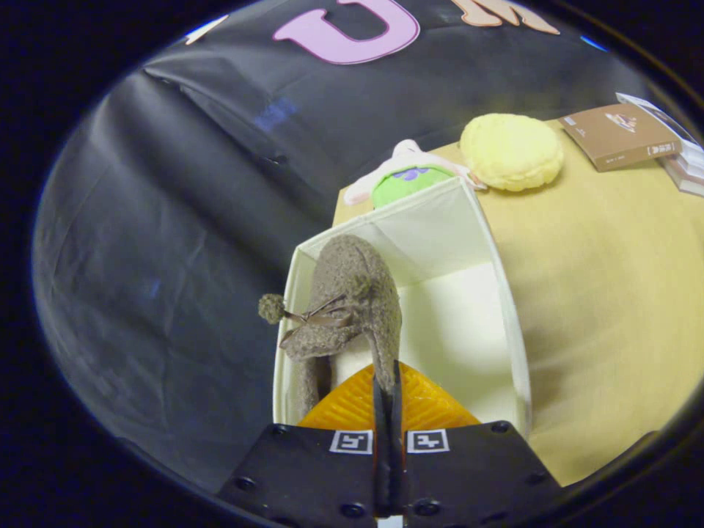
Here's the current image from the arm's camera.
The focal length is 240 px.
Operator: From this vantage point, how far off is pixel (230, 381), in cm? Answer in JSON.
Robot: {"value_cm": 49.4}
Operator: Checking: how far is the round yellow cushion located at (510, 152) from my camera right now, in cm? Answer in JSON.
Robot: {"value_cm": 23.6}
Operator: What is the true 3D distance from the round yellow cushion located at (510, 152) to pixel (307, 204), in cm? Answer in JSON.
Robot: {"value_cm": 63.3}
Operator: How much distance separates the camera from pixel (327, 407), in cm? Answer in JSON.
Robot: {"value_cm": 9.3}
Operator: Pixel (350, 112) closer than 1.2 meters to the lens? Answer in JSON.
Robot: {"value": true}
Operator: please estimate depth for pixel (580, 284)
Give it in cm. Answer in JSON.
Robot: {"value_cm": 19.2}
